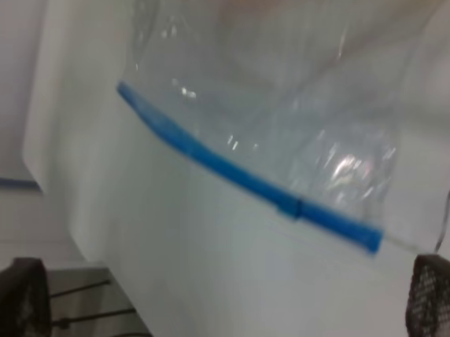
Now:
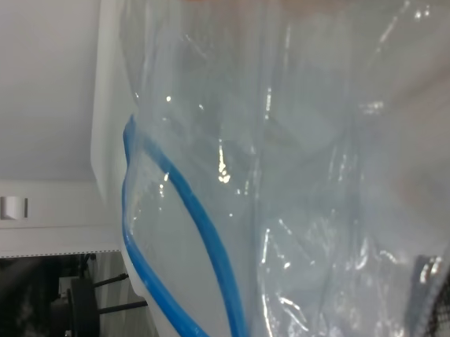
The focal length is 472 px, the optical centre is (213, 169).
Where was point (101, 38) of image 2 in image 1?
[48, 46]
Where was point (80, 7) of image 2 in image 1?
[27, 17]
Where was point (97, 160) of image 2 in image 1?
[35, 159]
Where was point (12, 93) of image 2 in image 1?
out of view
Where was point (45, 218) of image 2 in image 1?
out of view
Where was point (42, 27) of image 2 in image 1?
out of view
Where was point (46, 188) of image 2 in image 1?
out of view
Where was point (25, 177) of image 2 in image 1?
out of view
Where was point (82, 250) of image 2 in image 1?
out of view
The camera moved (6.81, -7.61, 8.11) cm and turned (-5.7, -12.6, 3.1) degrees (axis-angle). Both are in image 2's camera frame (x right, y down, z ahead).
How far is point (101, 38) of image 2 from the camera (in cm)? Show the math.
Match in image 1: (48, 46)
Lens distortion: small
Corrected for the turn = (48, 46) rotated by (5.7, 12.6, -3.1) degrees = (147, 8)
Shift in x = 147 - 101 = 46 px
Pixels from centre = 147 - 213 = -66 px
Depth = (focal length × move right - pixels from centre × move ahead) / shift = (472 × 6.81 - (-66) × 8.11) / 46 = (3214.32 - (-535.26)) / 46 = 3749.58 / 46 = 81.5 cm
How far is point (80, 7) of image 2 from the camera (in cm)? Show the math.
Match in image 1: (27, 17)
Lens distortion: small
Corrected for the turn = (27, 17) rotated by (5.7, 12.6, -3.1) degrees = (126, -18)
Shift in x = 126 - 80 = 46 px
Pixels from centre = 126 - 213 = -87 px
Depth = (focal length × move right - pixels from centre × move ahead) / shift = (472 × 6.81 - (-87) × 8.11) / 46 = (3214.32 - (-705.57)) / 46 = 3919.89 / 46 = 85.2 cm
